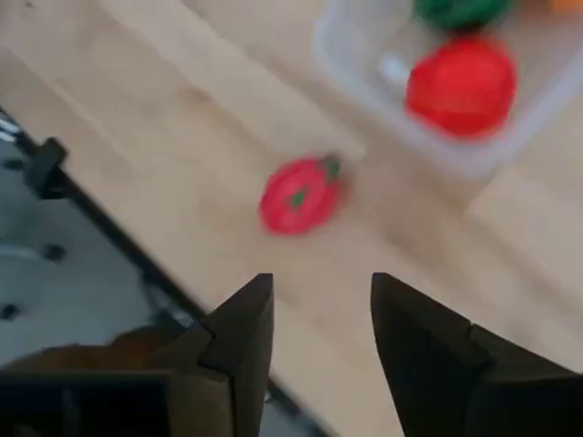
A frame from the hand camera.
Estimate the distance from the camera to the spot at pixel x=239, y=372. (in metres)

Roughly 0.061 m.

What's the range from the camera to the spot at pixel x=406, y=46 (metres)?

Roughly 0.267 m.

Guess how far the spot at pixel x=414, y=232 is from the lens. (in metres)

Roughly 0.278 m.

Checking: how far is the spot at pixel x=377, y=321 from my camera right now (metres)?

Roughly 0.100 m.

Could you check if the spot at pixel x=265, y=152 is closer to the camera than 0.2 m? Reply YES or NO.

NO.

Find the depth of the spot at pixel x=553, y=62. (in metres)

Roughly 0.241 m.

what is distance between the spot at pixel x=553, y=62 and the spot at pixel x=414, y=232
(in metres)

Roughly 0.134 m.

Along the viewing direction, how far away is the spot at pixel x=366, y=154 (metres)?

Roughly 0.284 m.

